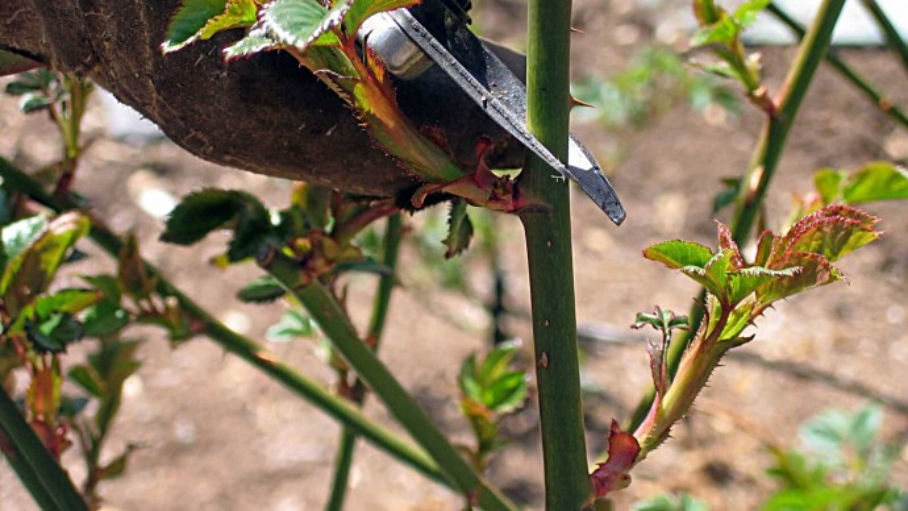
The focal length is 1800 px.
**Question:** What is the true length of the green leaflet cluster seen at column 728, row 312, not its size in pixels in millimetres? Digits only.
**Answer:** 75

**Question:** How long is the metal blade seen at column 515, row 115 in millimetres? Digits only.
**Answer:** 60

**Question:** What's the actual width across the green leaf seen at column 219, row 217 in millimetres? Digits only.
**Answer:** 16

**Question:** From the reddish young leaf seen at column 615, row 462, how far is the metal blade seen at column 515, row 115 in millimetres? Digits only.
**Answer:** 77

**Question:** What's the z-distance of the metal blade seen at column 515, row 115 from the camera in millimetres? Digits only.
**Answer:** 355

